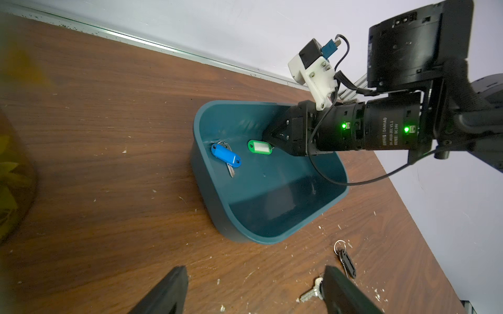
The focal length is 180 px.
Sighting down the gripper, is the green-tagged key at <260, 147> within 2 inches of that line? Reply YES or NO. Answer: YES
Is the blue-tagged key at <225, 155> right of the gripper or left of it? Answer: left
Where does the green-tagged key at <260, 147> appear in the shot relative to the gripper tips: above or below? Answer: above
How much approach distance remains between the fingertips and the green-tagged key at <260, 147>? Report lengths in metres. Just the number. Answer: 0.228
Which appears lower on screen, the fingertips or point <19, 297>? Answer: point <19, 297>
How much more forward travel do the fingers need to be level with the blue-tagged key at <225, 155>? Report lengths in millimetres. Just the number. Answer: 178
